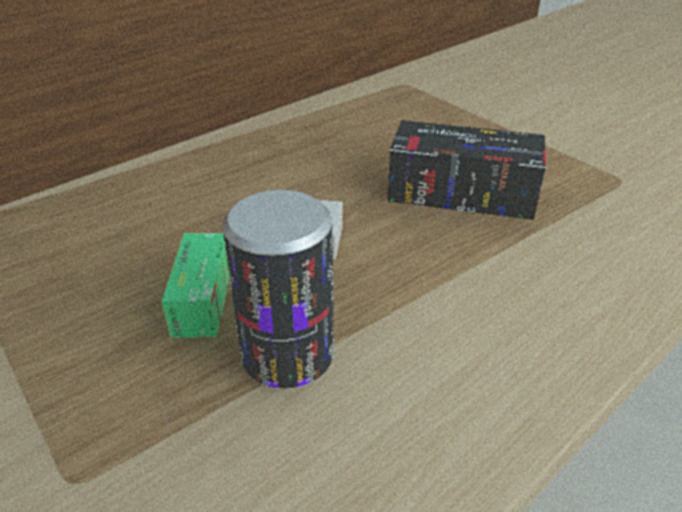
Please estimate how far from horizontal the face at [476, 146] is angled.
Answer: About 0°
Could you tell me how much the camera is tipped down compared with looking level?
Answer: About 37°
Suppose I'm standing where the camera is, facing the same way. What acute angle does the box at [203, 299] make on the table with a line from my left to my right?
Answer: About 89°
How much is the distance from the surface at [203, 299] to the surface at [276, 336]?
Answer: About 8.0 centimeters
